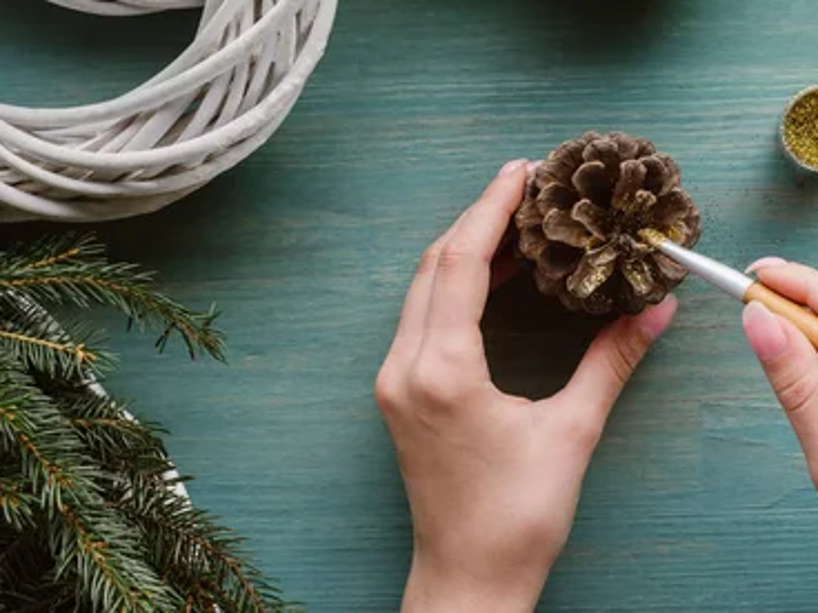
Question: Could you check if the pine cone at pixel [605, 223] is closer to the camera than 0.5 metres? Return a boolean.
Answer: false

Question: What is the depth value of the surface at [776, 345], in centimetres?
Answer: 61.0 centimetres

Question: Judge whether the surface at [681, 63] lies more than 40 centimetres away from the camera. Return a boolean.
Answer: true

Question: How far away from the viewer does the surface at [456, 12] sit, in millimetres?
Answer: 702 millimetres

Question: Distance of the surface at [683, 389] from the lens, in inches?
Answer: 27.6 inches

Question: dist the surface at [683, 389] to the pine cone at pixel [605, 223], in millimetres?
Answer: 100 millimetres

